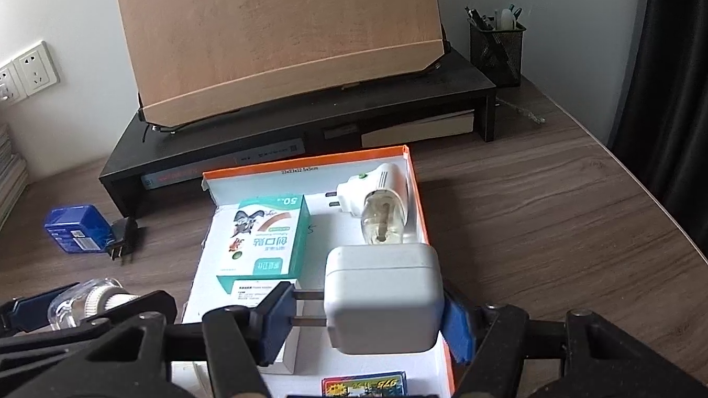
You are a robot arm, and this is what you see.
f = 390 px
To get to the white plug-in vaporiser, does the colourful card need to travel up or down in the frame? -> up
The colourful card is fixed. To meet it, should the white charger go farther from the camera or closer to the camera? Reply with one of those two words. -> farther
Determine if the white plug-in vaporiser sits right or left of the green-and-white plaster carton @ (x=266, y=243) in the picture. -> right
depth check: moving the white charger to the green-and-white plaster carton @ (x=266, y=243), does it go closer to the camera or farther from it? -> farther
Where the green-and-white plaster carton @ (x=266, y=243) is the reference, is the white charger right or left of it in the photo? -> right
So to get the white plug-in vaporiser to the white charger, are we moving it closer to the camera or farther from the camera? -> closer
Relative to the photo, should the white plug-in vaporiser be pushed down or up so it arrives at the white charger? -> down
